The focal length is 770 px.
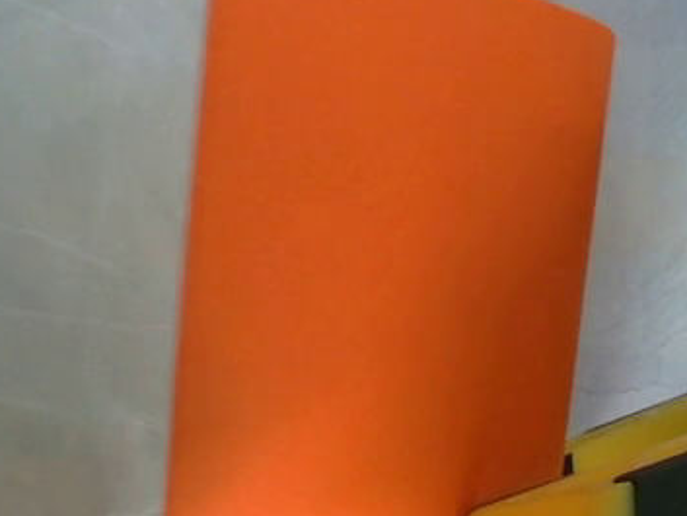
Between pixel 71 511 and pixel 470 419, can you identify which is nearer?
pixel 71 511

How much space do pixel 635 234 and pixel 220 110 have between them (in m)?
0.153

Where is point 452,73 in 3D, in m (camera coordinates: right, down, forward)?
(0.020, -0.033, 0.141)

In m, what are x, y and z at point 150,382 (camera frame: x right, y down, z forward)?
(-0.025, 0.016, 0.099)

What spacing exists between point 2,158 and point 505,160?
9.8cm

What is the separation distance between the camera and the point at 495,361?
15.8 cm

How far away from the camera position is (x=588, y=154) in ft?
0.573

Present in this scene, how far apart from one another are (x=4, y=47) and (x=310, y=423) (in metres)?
0.069

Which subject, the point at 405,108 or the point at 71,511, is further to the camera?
the point at 405,108

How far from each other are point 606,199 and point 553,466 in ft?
0.244

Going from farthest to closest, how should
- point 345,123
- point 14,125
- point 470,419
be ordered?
point 470,419, point 345,123, point 14,125

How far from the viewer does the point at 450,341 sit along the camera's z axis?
146 mm

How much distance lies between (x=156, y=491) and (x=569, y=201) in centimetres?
11.2

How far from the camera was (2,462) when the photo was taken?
86 mm

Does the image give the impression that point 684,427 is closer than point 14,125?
No

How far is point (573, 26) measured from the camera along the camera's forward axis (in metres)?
0.172

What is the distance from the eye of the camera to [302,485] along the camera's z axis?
0.399ft

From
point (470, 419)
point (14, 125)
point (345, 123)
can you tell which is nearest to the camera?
point (14, 125)

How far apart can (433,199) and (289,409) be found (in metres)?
0.047

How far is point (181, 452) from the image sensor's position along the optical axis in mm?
104

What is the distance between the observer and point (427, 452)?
143 millimetres

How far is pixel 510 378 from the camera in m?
0.162

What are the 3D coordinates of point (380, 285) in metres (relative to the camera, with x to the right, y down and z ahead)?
(0.006, 0.005, 0.131)
